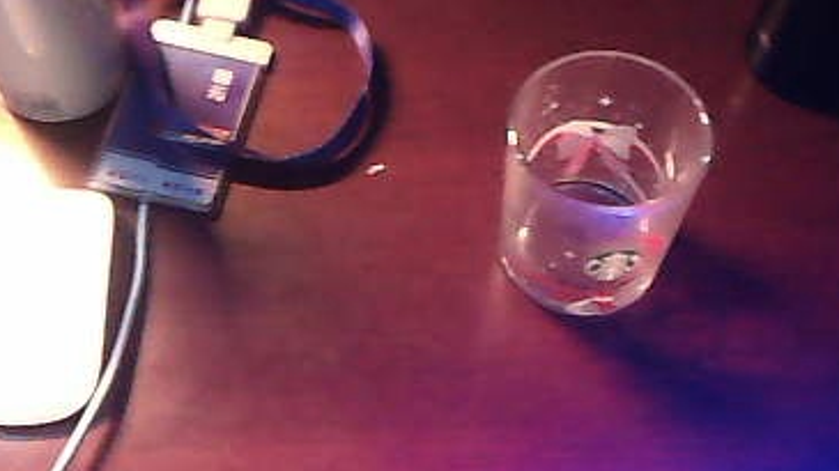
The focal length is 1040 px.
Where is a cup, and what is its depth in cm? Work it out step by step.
Pixel: (607, 152)
Edges: (529, 296), (648, 59)
Apparent size = √((648 - 529)² + (296 - 59)²) = 265 px
Actual size ≈ 11.3 cm
Depth = focal length · actual size / apparent size = 1040 · 11.3 / 265 = 44.3 cm
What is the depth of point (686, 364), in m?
0.455
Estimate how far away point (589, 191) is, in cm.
46.2
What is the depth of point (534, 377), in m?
0.449
